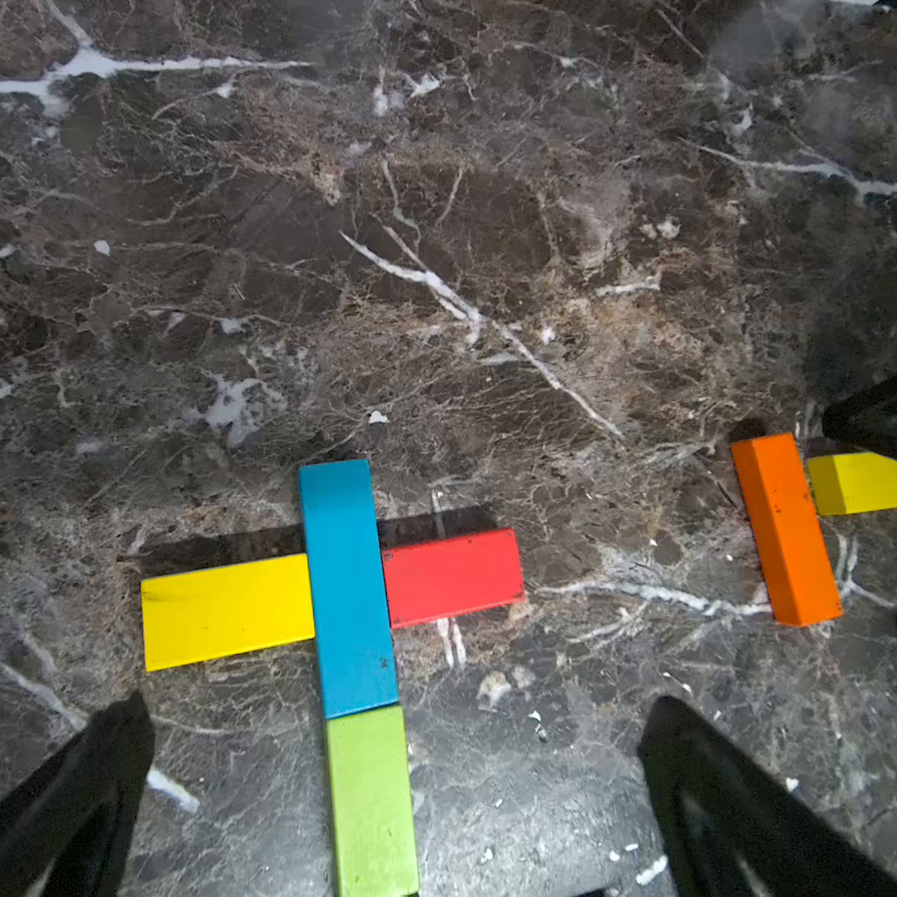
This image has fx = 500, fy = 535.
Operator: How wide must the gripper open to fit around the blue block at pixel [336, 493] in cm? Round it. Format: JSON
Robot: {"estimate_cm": 3}
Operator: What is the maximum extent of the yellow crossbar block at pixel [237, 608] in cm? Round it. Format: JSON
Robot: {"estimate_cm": 6}
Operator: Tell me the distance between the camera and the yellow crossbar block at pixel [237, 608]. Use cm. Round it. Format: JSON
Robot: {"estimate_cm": 19}
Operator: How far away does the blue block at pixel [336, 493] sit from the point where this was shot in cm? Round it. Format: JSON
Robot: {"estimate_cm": 20}
